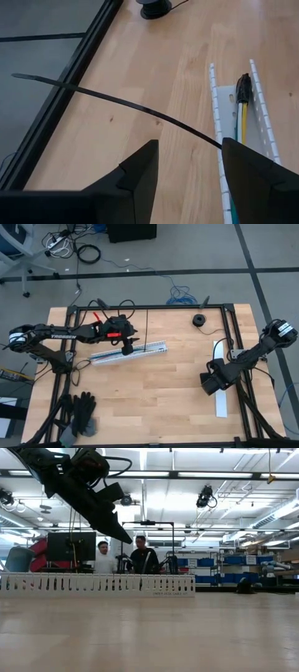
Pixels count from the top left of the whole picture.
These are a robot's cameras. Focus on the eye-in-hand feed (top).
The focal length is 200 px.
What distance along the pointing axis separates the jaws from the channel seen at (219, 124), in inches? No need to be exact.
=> 4 in.
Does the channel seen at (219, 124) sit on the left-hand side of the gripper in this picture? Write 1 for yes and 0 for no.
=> 0
